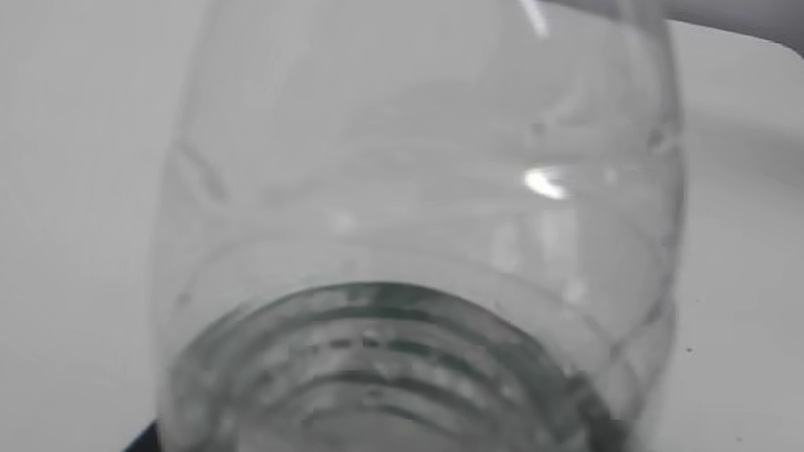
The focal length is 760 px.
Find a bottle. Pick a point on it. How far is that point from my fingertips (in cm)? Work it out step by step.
Where the fingertips would meet: pixel (380, 445), depth: about 12.0 cm
Bottle: pixel (418, 222), depth: about 31.2 cm
Ahead = object depth - fingertip depth = 31.2 - 12.0 = 19.2 cm
Right of the fingertips: about 2.0 cm
Down from the fingertips: about -3.5 cm
Straight-line distance = sqrt(ahead^2 + right^2 + down^2) = sqrt(19.2^2 + 2.0^2 + (-3.5)^2) = 19.6 cm
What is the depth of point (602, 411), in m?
0.23
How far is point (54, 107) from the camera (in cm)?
33.8
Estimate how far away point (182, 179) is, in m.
0.31
